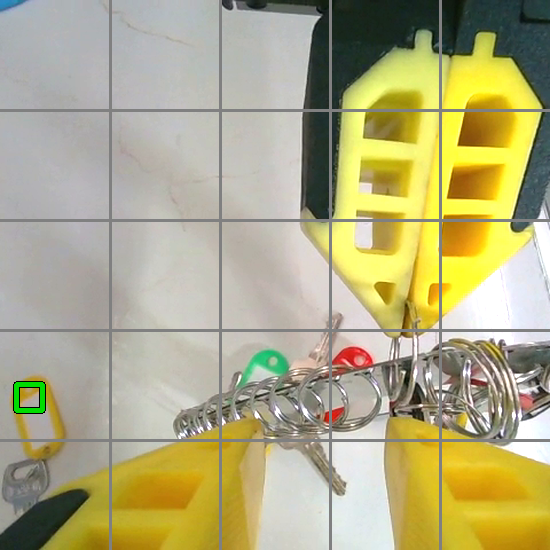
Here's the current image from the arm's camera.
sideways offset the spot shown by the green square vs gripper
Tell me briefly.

Roughly 0.168 m left for the spot shown by the green square.

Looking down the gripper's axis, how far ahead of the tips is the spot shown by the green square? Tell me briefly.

Close to 0.130 m.

